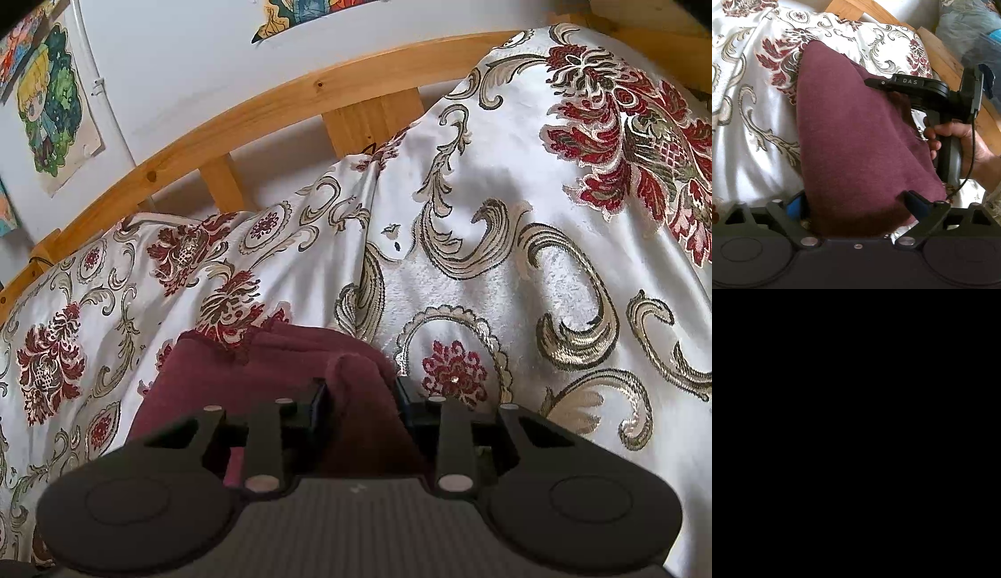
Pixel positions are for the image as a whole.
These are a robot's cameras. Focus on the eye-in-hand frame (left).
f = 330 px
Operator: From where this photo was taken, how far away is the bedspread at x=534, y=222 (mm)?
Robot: It's 149mm away.
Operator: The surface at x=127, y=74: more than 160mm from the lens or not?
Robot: Yes
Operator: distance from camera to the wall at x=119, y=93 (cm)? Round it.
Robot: Depth: 36cm.
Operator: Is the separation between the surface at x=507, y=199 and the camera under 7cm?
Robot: No
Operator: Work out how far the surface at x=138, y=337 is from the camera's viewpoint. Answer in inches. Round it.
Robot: The surface at x=138, y=337 sits about 13in away.
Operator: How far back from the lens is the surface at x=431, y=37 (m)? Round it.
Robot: It's 0.31m away.
